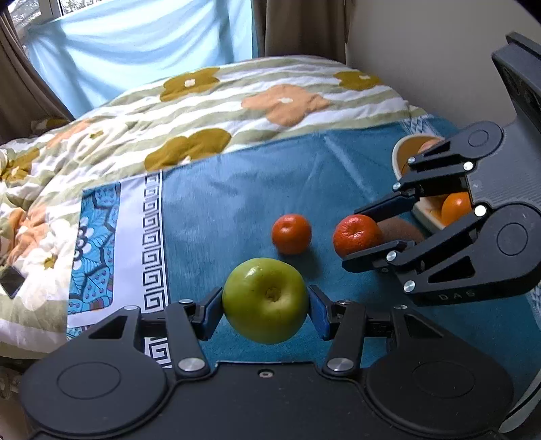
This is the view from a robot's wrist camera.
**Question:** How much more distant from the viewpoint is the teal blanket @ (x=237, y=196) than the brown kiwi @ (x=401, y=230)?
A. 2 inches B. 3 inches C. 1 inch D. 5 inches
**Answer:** B.

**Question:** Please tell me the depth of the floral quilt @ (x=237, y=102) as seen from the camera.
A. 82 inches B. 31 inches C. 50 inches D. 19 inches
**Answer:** B.

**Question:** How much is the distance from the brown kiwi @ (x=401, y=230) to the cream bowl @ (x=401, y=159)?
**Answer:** 5 inches

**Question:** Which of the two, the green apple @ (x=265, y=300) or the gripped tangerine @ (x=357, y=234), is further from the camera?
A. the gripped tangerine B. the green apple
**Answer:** A.

